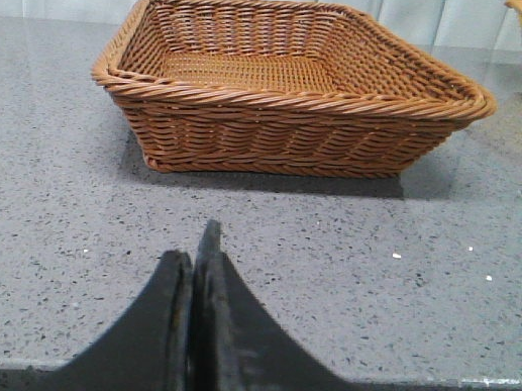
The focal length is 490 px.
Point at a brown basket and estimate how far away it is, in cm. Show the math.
Pixel: (270, 111)
Edges: (97, 82), (488, 93)
Apparent size = √((488 - 97)² + (93 - 82)²) = 391 px
Real size ≈ 23.2 cm
Distance = focal length · real size / apparent size = 490 · 23.2 / 391 = 29.1 cm
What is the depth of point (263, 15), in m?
0.562
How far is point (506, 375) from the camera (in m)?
0.193
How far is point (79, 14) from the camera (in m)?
0.739
